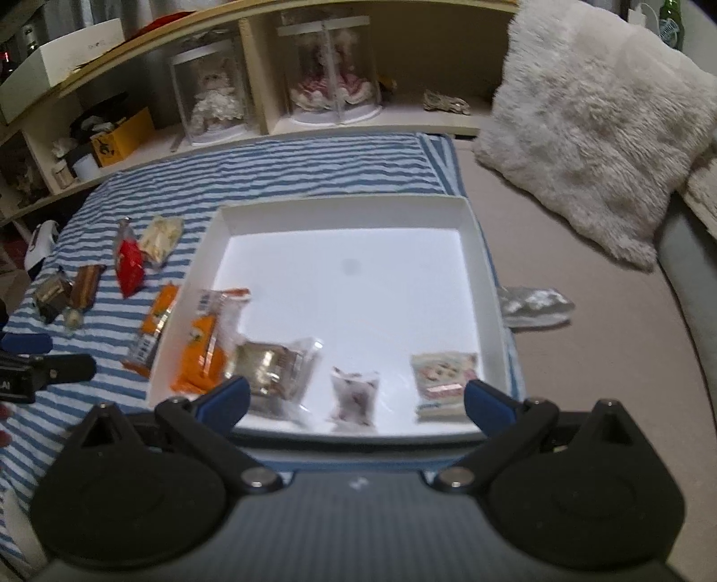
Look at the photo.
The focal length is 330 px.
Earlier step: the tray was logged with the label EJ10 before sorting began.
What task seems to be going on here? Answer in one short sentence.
Small wrapped packets seem to be being moved into or out of a white tray.
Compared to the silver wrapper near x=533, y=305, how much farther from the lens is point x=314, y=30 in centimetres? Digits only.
8.8
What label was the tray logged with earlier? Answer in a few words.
The label EJ10
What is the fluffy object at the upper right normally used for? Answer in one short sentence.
It is a cushion, used for resting or leaning on comfortably.
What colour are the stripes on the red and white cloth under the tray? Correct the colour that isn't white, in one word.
Blue
